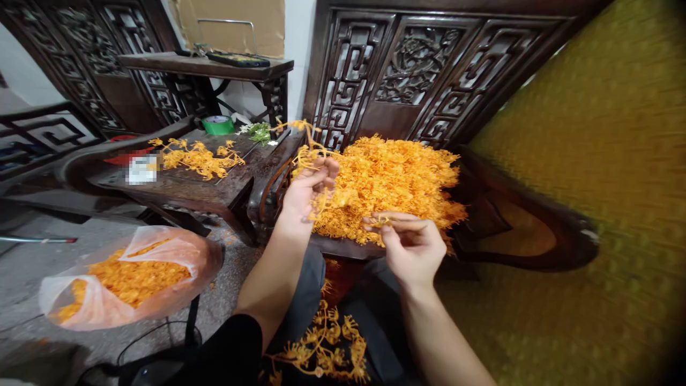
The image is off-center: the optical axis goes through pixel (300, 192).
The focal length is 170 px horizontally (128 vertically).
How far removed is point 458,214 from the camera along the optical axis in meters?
0.495

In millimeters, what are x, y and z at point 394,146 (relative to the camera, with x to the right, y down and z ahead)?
(261, -171, 468)

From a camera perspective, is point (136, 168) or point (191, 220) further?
point (191, 220)

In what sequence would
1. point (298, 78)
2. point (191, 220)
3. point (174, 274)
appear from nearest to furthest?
1. point (174, 274)
2. point (298, 78)
3. point (191, 220)

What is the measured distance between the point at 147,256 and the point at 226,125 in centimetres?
62.1

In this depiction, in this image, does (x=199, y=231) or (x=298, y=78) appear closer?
(x=298, y=78)

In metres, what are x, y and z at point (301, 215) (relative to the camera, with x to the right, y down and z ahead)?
(0.001, 0.046, 0.259)

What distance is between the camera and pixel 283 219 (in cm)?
26.4

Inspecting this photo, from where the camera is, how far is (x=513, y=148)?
0.480m

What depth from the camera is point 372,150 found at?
1.593 ft

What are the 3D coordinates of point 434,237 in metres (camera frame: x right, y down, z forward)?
(0.172, 0.074, 0.216)

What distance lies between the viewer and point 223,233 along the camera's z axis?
845mm

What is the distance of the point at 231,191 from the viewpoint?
0.402m

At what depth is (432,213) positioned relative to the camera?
1.482 feet

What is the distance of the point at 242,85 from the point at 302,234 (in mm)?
739

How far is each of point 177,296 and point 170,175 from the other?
1.541 feet

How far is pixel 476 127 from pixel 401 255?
2.194 ft

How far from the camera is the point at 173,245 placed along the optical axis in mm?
542

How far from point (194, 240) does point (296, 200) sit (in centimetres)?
51.9

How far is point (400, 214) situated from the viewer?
0.250 metres

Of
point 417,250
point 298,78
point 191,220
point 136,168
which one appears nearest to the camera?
point 417,250

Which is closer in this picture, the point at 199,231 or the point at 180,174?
the point at 180,174

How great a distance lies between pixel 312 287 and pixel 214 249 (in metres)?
0.481
